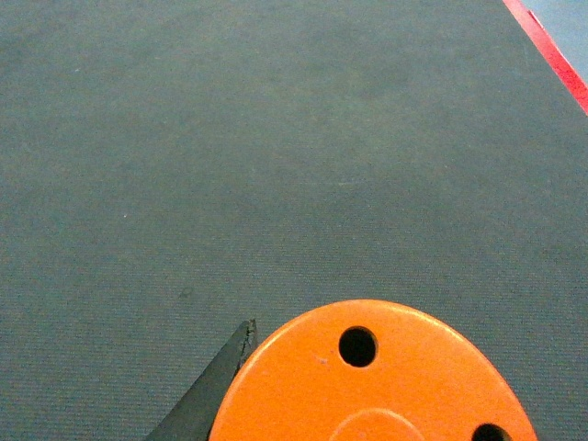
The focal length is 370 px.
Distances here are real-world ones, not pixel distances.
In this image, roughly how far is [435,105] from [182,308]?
1.144 ft

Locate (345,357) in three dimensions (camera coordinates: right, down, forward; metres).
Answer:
(0.009, 0.025, 0.072)

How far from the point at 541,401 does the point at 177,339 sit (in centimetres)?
23.8

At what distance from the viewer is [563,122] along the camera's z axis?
0.398 m

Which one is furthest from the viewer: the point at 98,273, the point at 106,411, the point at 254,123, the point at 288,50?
the point at 288,50

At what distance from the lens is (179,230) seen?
0.314 meters

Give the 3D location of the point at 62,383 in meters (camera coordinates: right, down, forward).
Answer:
(-0.155, 0.101, 0.239)

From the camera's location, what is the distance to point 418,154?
1.207 feet

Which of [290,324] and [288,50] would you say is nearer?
[290,324]

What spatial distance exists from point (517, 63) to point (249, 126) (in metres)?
0.362

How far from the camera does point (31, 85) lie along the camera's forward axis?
0.468m

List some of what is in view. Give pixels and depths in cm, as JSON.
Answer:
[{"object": "orange cap", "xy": [386, 372], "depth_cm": 6.7}]

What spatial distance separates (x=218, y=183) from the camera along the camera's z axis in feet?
1.140

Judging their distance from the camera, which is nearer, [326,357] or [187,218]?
[326,357]

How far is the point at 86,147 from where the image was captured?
15.29 inches

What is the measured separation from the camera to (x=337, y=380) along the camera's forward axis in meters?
0.067

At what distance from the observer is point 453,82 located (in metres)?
0.452

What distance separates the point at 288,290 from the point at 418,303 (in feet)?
0.313
